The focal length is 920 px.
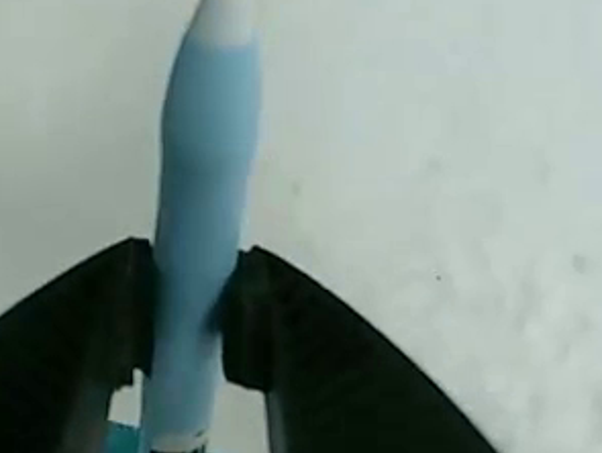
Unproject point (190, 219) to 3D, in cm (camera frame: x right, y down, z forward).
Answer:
(-1.4, -0.1, 11.7)

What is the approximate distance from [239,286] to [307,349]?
0.060ft

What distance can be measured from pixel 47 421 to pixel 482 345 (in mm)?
275

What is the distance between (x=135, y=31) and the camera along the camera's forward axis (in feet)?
1.493

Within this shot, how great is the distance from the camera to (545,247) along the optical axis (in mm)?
358

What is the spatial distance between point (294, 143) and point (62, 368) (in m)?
0.308

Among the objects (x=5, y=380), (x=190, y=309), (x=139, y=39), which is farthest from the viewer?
(x=139, y=39)

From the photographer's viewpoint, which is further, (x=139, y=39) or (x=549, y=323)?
(x=139, y=39)

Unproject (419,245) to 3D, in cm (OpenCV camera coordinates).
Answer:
(4.7, 0.7, 37.3)

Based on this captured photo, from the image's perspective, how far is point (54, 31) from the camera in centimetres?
47.3

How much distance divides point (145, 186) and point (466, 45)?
15.7 centimetres

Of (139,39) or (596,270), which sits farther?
(139,39)

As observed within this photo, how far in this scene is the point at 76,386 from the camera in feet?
0.334

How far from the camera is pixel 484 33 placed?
394 millimetres

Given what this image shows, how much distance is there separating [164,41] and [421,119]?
139mm

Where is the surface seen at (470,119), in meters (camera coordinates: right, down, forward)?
(0.070, -0.045, 0.384)

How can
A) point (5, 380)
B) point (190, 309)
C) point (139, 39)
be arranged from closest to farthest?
point (5, 380), point (190, 309), point (139, 39)

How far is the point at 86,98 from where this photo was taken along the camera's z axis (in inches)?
17.76

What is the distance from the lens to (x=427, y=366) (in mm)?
358

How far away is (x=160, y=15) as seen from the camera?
45.4cm

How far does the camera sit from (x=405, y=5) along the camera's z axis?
41.1cm

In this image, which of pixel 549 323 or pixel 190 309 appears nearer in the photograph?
pixel 190 309

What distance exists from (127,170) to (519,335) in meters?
0.191
